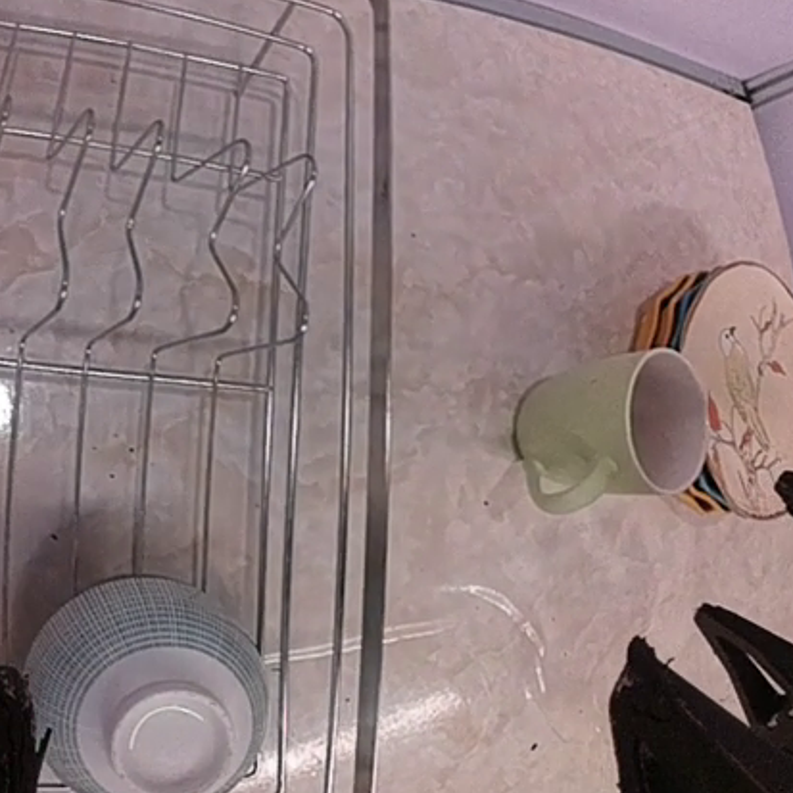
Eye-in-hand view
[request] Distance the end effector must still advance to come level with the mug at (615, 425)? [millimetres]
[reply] 215 millimeters
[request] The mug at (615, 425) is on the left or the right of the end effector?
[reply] right
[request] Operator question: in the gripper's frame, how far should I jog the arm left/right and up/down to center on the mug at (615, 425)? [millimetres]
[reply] 154 millimeters to the right, 80 millimeters down
